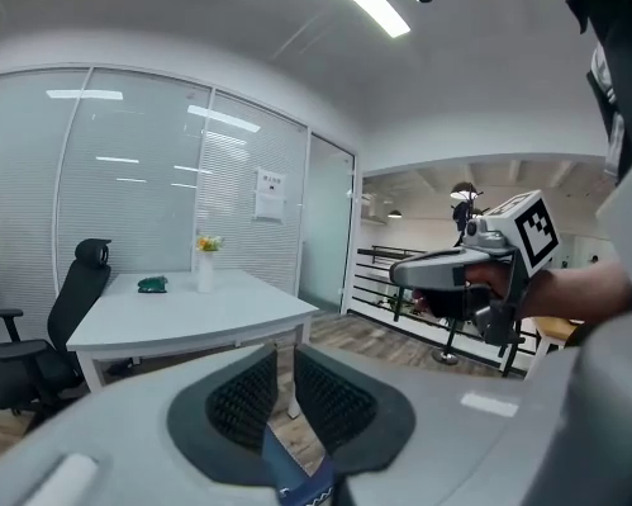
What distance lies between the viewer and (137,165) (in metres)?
0.95

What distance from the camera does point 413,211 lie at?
125.93 inches

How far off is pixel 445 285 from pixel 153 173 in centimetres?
171.8

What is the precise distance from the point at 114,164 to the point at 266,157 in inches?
52.65

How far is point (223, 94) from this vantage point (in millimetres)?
1329

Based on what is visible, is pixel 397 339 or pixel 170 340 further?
pixel 397 339

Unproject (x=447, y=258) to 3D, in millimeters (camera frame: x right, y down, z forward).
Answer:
(135, 5, 181)

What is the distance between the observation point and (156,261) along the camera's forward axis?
3.753 feet

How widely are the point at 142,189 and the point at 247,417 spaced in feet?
5.41

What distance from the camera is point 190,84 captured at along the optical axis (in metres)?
1.10

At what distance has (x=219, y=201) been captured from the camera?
146.0 centimetres

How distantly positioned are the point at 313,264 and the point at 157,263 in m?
1.70

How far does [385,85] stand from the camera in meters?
2.44

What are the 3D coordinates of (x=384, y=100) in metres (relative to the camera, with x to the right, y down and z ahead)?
(1.149, -2.343, 2.484)

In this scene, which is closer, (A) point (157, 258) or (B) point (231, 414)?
(B) point (231, 414)

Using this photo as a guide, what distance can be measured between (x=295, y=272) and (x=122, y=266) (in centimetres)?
166.3

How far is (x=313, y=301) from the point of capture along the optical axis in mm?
2465

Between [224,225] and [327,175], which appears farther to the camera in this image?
[327,175]

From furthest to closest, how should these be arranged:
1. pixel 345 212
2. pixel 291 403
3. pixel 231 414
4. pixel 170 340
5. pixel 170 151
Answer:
pixel 345 212 > pixel 170 151 > pixel 291 403 > pixel 170 340 > pixel 231 414

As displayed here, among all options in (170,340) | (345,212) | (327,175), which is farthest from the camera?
(345,212)

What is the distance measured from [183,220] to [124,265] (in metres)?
0.58

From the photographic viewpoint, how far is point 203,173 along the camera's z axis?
4.359 ft

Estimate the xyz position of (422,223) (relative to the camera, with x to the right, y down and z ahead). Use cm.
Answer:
(180.3, -48.1, 307.3)
